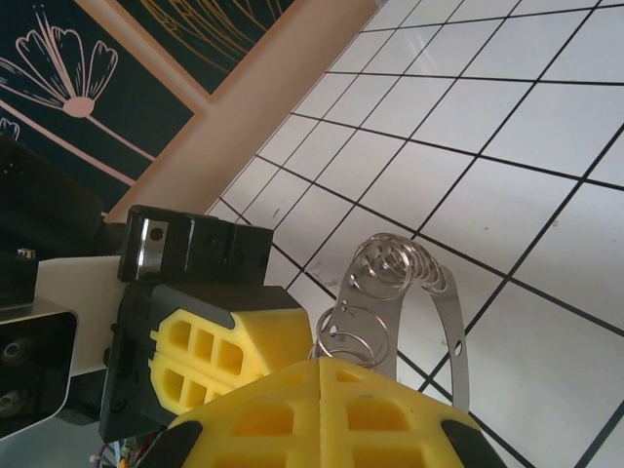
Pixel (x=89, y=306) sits 15.7 centimeters from the camera.
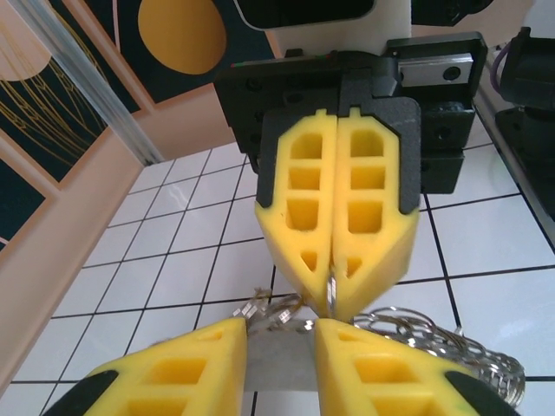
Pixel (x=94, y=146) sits 76.4 centimeters from the camera.
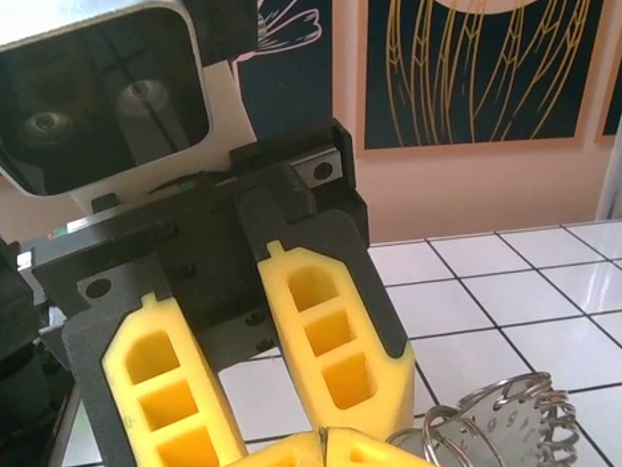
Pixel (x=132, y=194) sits 15.5 centimeters from the camera.
